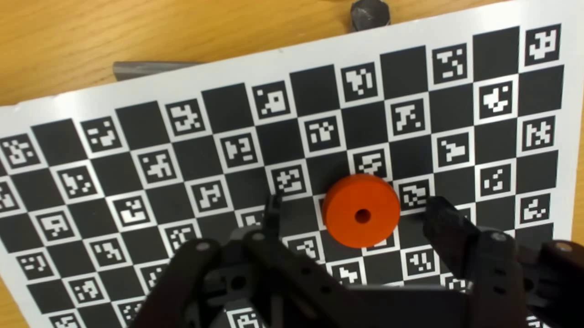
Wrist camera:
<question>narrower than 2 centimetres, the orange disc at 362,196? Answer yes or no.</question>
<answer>no</answer>
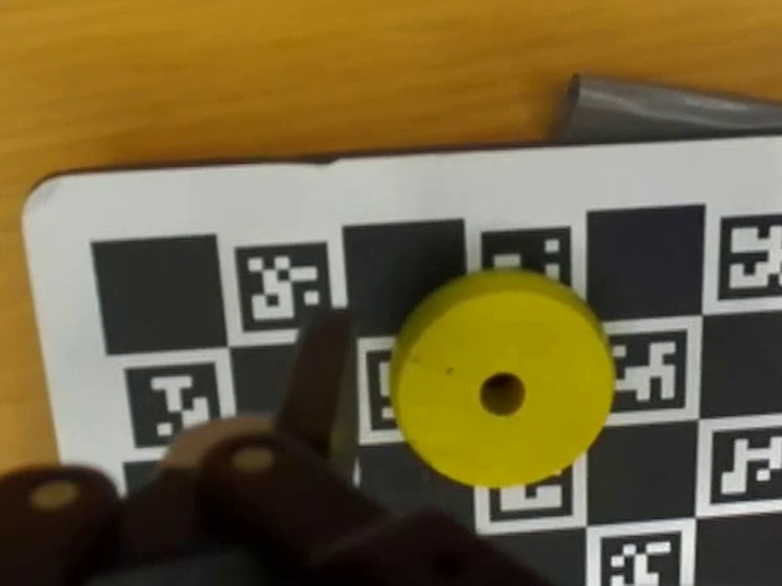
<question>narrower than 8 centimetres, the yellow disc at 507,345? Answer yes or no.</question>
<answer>yes</answer>
